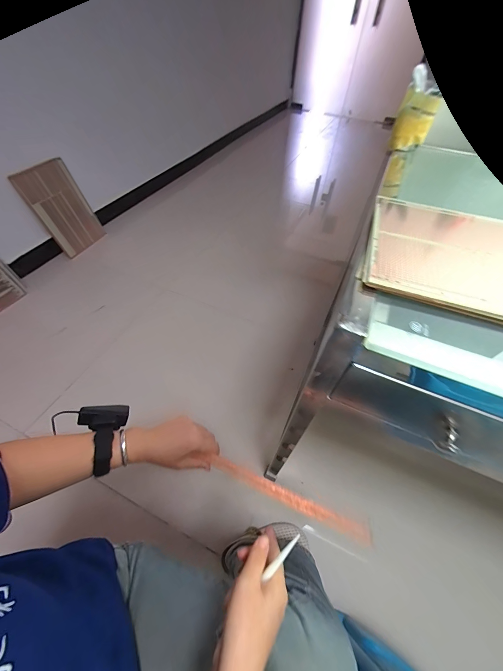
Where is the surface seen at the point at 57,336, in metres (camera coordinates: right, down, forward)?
(-0.880, 0.002, 1.177)

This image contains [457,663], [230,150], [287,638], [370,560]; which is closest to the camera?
[287,638]

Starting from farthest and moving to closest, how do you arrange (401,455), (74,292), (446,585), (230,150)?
(230,150) → (74,292) → (401,455) → (446,585)

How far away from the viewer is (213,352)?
1.394 m

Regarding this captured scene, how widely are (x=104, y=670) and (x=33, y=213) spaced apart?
1.631m

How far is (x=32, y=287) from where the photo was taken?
4.133 ft

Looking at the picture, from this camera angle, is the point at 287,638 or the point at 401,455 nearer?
the point at 287,638

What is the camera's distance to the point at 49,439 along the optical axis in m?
0.359

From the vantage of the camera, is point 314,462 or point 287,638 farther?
point 314,462

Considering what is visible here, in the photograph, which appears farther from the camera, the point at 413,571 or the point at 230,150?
the point at 230,150

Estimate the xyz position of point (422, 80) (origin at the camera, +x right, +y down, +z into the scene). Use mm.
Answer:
(304, -452, 460)

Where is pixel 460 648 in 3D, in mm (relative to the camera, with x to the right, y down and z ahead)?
(479, 720, 596)

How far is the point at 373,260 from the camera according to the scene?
0.282 metres

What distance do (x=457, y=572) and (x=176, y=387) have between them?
124.2 centimetres

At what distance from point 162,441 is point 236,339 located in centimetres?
100.1

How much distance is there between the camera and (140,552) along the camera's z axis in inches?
16.56

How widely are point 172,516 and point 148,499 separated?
0.296 feet

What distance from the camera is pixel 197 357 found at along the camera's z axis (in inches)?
54.43

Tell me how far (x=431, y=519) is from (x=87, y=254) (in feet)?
6.080

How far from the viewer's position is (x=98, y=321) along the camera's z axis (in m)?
1.225

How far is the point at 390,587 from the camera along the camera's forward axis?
2.367 ft

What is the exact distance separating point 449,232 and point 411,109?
0.271 meters

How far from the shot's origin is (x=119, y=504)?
2.505 ft
